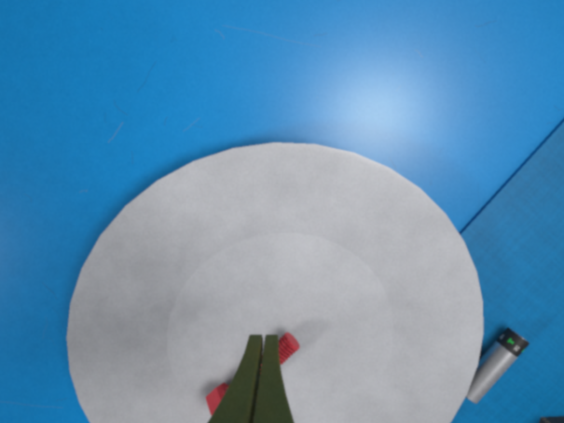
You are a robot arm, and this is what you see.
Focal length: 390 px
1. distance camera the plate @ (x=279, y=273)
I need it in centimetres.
About 22.2 cm.
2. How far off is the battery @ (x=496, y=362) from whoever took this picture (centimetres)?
About 23.8 cm.
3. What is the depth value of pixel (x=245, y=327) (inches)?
About 9.0 in.
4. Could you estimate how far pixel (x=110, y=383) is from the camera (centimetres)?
About 22.0 cm.
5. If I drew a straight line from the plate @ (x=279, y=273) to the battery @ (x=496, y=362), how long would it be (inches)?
About 5.7 in.
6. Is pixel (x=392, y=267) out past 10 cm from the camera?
Yes.
